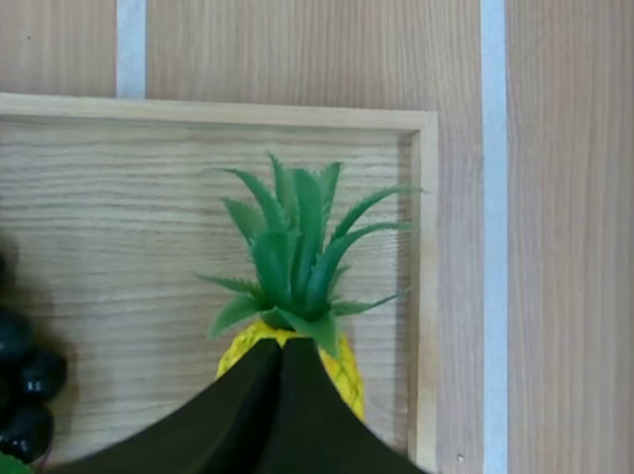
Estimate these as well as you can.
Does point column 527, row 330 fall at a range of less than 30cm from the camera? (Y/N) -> Y
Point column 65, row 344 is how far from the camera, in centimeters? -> 21.5cm
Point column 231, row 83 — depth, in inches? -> 8.8in
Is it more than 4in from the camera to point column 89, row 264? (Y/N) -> Y
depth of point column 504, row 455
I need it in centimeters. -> 23.9cm
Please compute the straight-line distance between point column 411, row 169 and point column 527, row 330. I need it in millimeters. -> 96mm
